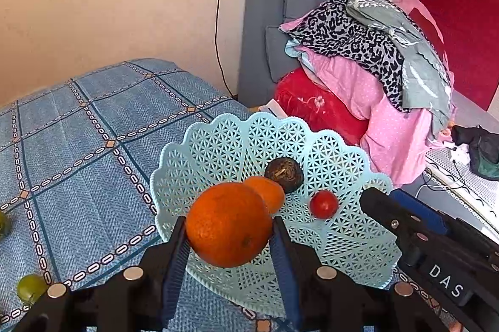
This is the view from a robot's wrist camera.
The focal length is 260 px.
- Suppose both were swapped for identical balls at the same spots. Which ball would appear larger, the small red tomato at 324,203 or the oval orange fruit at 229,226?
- The oval orange fruit
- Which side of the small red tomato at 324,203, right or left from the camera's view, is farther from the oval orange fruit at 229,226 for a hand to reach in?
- Right
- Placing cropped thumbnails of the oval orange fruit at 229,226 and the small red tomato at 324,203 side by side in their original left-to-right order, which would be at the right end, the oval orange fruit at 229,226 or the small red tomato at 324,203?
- The small red tomato
